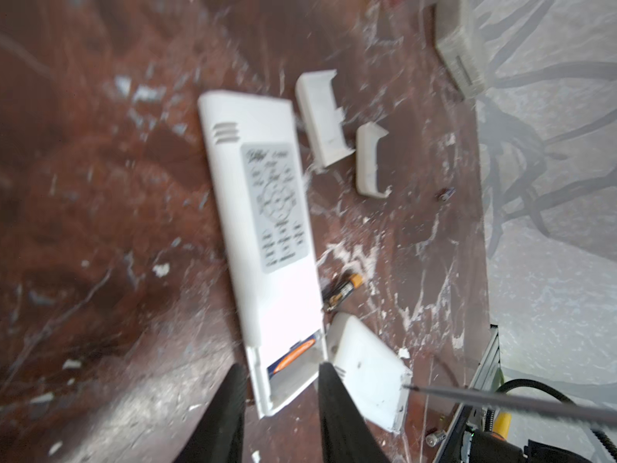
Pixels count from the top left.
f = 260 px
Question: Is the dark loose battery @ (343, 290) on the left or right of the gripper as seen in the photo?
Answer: right

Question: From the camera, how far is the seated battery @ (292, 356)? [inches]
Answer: 6

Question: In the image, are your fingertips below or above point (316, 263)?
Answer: Below.

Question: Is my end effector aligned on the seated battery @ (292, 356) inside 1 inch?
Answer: No.

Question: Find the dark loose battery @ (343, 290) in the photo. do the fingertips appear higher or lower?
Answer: Lower.

